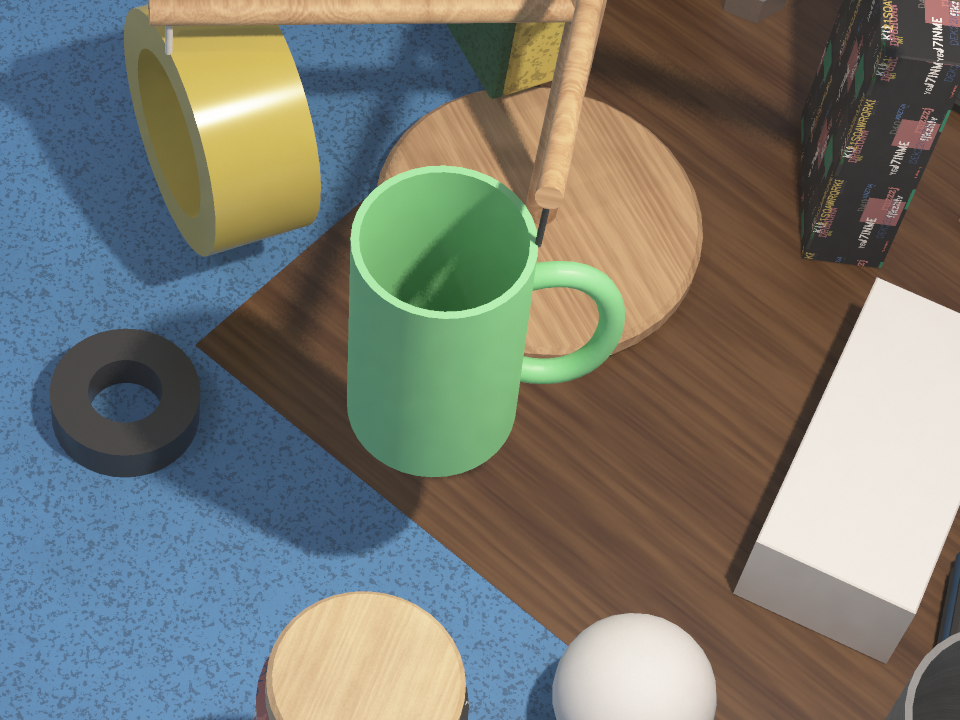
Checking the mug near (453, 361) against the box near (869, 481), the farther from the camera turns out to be the box.
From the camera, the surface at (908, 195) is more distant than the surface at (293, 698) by twenty-six centimetres.
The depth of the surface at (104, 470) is one hundred three centimetres.
